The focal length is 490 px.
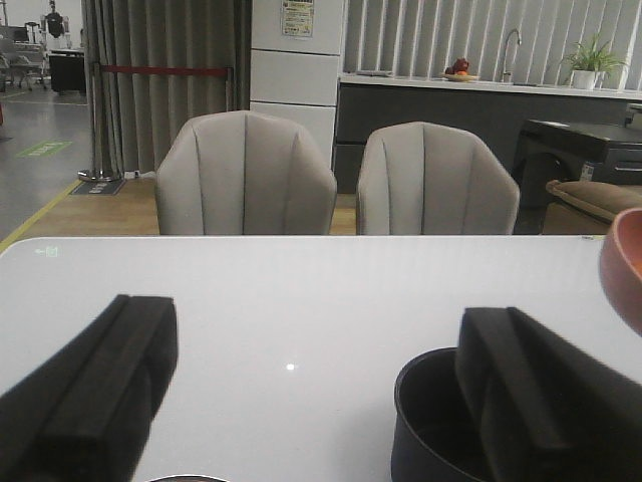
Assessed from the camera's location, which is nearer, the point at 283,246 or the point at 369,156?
the point at 283,246

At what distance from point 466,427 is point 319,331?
226 millimetres

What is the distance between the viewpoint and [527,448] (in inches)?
3.05

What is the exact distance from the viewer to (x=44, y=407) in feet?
0.244

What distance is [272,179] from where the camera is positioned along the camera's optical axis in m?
1.405

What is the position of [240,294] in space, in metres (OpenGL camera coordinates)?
(-0.121, -0.113, -0.728)

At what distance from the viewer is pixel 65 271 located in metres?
0.755

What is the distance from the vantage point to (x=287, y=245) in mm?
917

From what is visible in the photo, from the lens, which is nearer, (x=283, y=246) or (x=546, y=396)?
(x=546, y=396)

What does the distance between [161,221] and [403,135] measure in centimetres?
73.2

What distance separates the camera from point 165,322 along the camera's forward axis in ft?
0.336

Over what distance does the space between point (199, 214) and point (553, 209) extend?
4.406 ft

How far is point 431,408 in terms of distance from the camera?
477mm

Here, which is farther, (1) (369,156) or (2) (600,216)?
(2) (600,216)

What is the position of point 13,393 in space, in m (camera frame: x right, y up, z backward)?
(-0.049, -0.027, -0.078)

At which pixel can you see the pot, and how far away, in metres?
(430,413), 0.477 metres

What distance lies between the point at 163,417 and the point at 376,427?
208mm

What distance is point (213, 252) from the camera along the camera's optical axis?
0.864 metres
